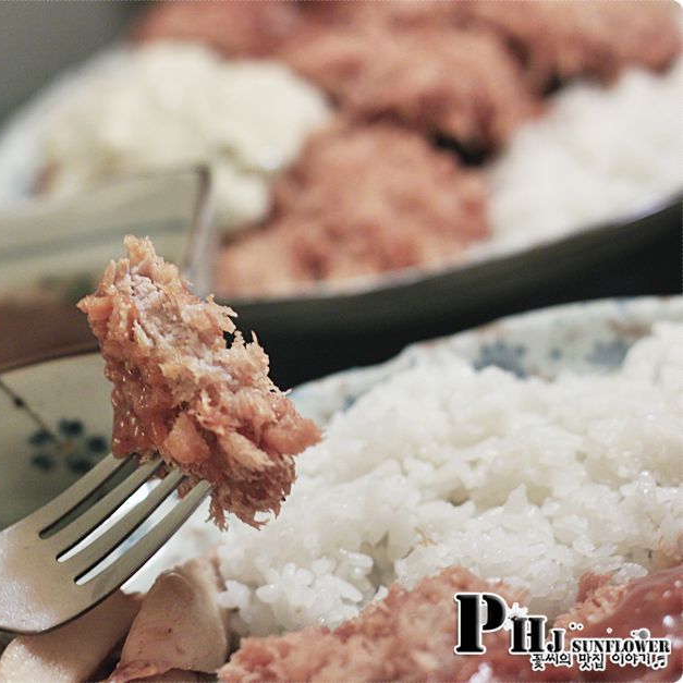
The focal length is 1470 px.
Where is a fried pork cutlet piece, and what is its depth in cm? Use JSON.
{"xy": [194, 387], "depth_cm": 23.5}
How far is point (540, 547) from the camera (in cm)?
25.0
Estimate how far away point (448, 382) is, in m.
0.285
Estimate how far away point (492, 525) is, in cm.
25.6
